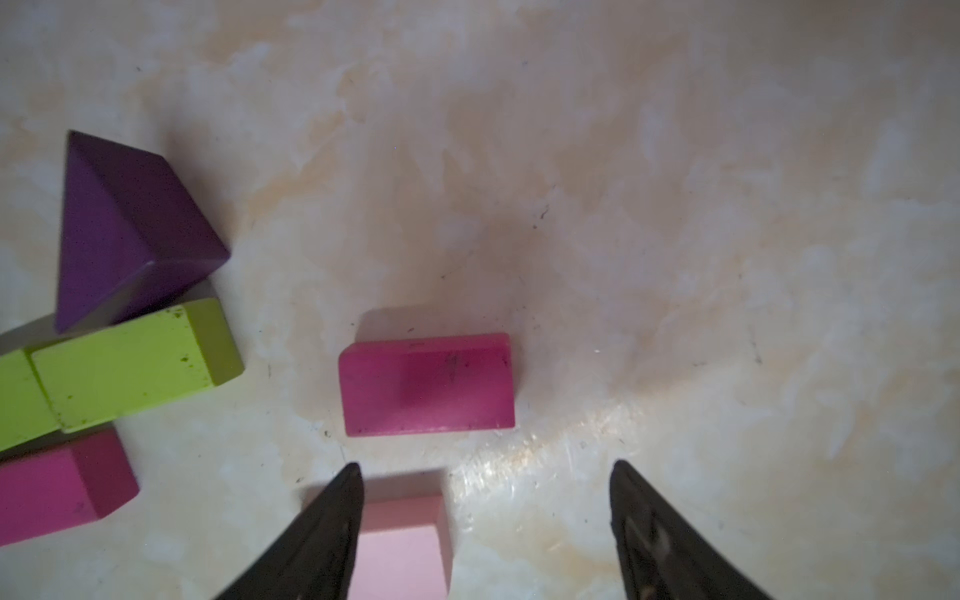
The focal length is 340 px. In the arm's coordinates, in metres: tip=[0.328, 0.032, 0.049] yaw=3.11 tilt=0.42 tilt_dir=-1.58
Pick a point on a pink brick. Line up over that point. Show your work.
Pink brick: at (405, 551)
Where the gripper would land: (485, 426)
Error right in the image ≈ -0.030 m
Error up in the image ≈ -0.039 m
Image right, in the arm's axes = (cos(yaw), sin(yaw)) = (cos(3.11), sin(3.11)) = (-1.000, 0.032)
Image up, in the arm's axes = (-sin(yaw), cos(yaw)) = (-0.032, -1.000)
Move = error right × image right + error up × image up = -0.030 × (-1.000, 0.032) + (-0.039) × (-0.032, -1.000) = (0.031, 0.038) m
Goal = tip + move = (0.328, 0.032) + (0.031, 0.038) = (0.359, 0.070) m
Distance to move = √(0.031² + 0.038²) = 0.049 m
Lined up before moving (within 0.02 m)? 0.049 ≥ 0.02, so no
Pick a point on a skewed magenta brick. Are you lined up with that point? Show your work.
Skewed magenta brick: at (435, 384)
Where the gripper would land: (485, 426)
Error right in the image ≈ -0.018 m
Error up in the image ≈ 0.020 m
Image right, in the arm's axes = (cos(yaw), sin(yaw)) = (cos(3.11), sin(3.11)) = (-1.000, 0.032)
Image up, in the arm's axes = (-sin(yaw), cos(yaw)) = (-0.032, -1.000)
Move = error right × image right + error up × image up = -0.018 × (-1.000, 0.032) + 0.020 × (-0.032, -1.000) = (0.017, -0.021) m
Goal = tip + move = (0.328, 0.032) + (0.017, -0.021) = (0.345, 0.011) m
Distance to move = √(0.017² + (-0.021)²) = 0.027 m
Lined up (within 0.02 m)? 0.027 ≥ 0.02, so no
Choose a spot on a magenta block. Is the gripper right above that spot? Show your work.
Magenta block: at (95, 486)
Where the gripper would land: (485, 426)
Error right in the image ≈ -0.146 m
Error up in the image ≈ -0.018 m
Image right, in the arm's axes = (cos(yaw), sin(yaw)) = (cos(3.11), sin(3.11)) = (-1.000, 0.032)
Image up, in the arm's axes = (-sin(yaw), cos(yaw)) = (-0.032, -1.000)
Move = error right × image right + error up × image up = -0.146 × (-1.000, 0.032) + (-0.018) × (-0.032, -1.000) = (0.147, 0.013) m
Goal = tip + move = (0.328, 0.032) + (0.147, 0.013) = (0.475, 0.045) m
Distance to move = √(0.147² + 0.013²) = 0.148 m
Lined up (within 0.02 m)? 0.148 ≥ 0.02, so no
